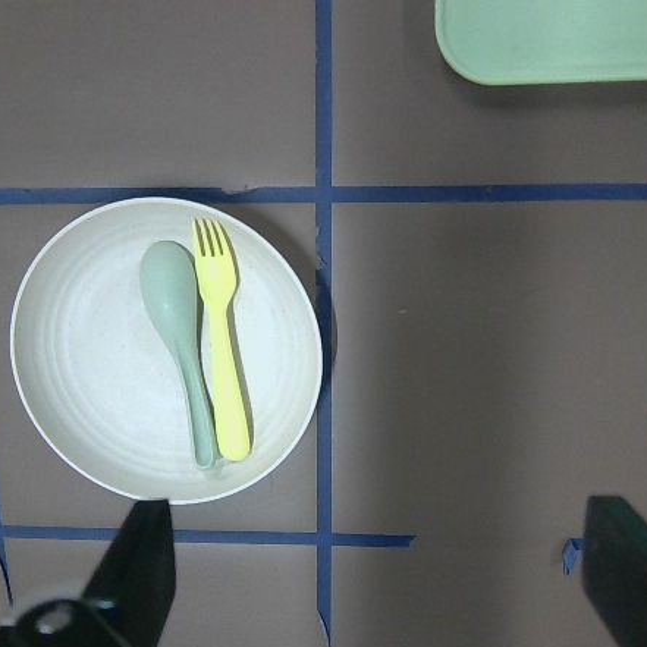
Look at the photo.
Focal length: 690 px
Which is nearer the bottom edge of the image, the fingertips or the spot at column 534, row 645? the spot at column 534, row 645
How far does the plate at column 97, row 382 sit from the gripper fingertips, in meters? 0.343 meters
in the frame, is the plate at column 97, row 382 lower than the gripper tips no
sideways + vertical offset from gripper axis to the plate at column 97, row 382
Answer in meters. left 0.172 meters, then down 0.045 meters
